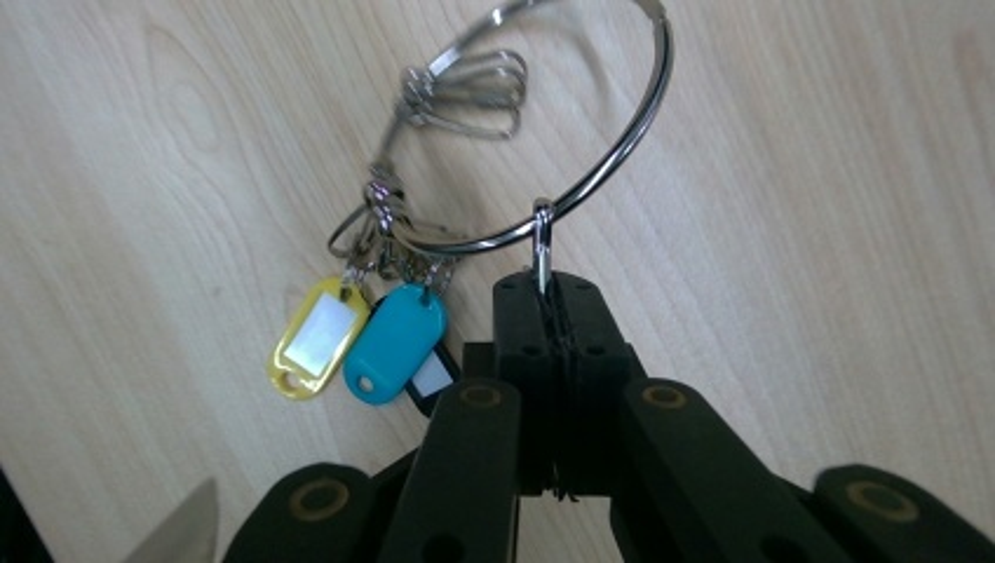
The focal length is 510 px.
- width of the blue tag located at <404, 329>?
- roughly 21 millimetres
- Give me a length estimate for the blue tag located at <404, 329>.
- roughly 41 millimetres
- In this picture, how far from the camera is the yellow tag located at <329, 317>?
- roughly 169 millimetres
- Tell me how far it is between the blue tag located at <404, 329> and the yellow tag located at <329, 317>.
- roughly 30 millimetres
